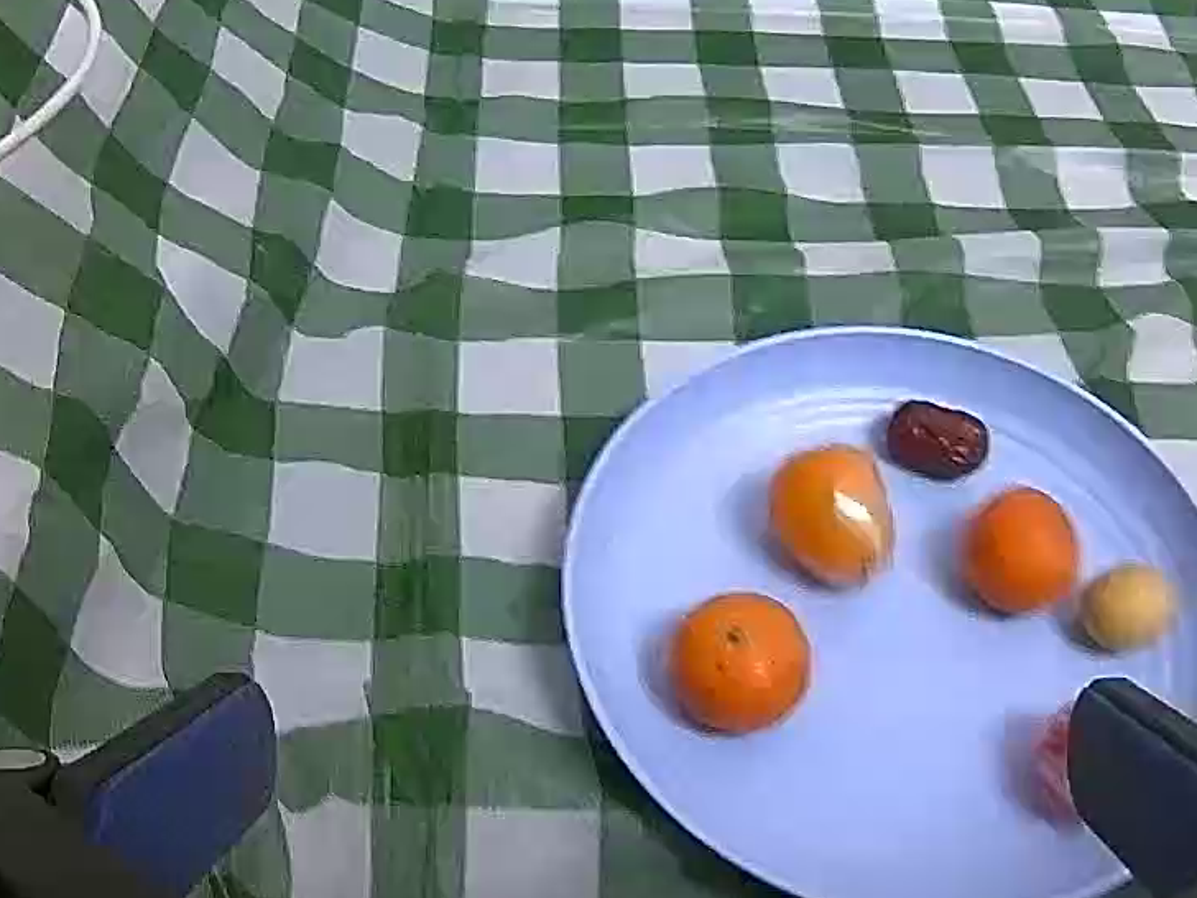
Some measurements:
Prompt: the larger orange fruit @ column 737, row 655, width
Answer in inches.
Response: 1.5 in.

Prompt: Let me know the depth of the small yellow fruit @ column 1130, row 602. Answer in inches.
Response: 13.3 in.

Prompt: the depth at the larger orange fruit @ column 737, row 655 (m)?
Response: 0.310 m.

